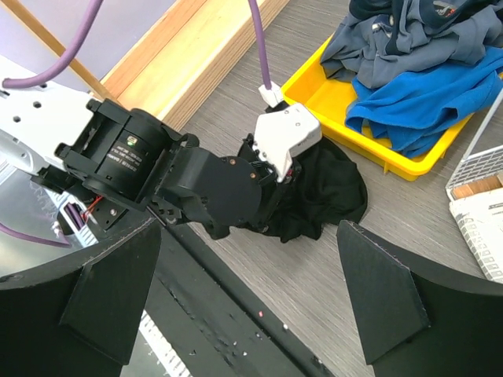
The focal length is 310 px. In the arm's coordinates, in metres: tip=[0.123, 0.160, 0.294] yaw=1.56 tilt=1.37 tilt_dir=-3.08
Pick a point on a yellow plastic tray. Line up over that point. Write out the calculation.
Yellow plastic tray: pixel (327, 98)
Going straight down, the gripper lands at: (322, 301)
Gap right in the picture ≈ 0.040 m
Gap up in the picture ≈ 0.324 m
Picture right, in the arm's axes = (cos(yaw), sin(yaw)) = (cos(1.56), sin(1.56)) = (0.011, 1.000)
Picture up, in the arm's axes = (-sin(yaw), cos(yaw)) = (-1.000, 0.011)
Move = gap right * picture right + gap up * picture up = 0.040 * (0.011, 1.000) + 0.324 * (-1.000, 0.011) = (-0.324, 0.044) m
Goal = tip + move = (0.123, 0.160) + (-0.324, 0.044) = (-0.201, 0.204) m
Distance to move = sqrt((-0.324)^2 + 0.044^2) = 0.327 m
Lined up already (within 0.02 m)? 0.327 >= 0.02, so no
